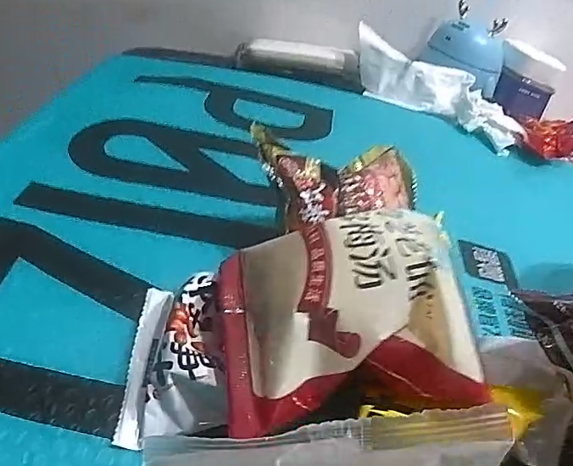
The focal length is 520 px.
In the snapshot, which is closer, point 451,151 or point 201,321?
point 201,321

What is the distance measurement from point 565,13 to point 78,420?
631 millimetres

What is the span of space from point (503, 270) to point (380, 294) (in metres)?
0.19

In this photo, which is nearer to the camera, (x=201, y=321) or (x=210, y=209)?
(x=201, y=321)

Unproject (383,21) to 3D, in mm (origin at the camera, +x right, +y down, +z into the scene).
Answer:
(103, -244, 550)

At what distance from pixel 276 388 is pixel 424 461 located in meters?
0.07

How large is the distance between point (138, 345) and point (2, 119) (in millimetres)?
554

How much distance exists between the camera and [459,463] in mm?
97

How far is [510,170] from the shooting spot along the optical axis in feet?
1.47

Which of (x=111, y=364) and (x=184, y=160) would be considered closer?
(x=111, y=364)

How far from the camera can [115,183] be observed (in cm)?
29.8

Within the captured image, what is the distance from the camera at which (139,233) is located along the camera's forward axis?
26.6 cm

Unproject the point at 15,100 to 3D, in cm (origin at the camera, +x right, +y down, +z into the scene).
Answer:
(-34.5, -18.9, 59.8)

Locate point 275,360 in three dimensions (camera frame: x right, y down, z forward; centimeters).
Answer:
(-0.3, 3.7, 15.1)

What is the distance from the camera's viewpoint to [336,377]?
0.497 feet

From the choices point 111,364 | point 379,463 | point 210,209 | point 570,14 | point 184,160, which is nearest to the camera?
point 379,463

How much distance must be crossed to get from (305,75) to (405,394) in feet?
1.39

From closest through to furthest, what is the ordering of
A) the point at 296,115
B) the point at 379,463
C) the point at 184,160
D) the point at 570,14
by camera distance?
the point at 379,463, the point at 184,160, the point at 296,115, the point at 570,14

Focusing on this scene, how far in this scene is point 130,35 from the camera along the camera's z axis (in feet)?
1.84

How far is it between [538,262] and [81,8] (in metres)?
0.54

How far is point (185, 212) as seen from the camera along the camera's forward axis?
0.29m

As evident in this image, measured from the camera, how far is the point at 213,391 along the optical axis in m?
0.16

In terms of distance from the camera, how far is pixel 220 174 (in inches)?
12.96
